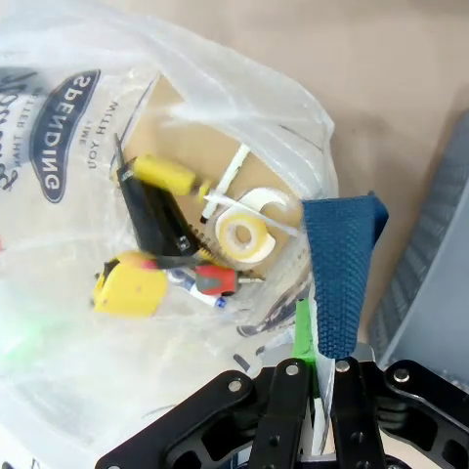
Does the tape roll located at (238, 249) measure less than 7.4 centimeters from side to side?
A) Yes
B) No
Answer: A)
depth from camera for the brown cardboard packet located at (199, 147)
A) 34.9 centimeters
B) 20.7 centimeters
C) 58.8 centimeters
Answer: A)
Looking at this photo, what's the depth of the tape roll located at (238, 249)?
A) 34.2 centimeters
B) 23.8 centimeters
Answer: A)
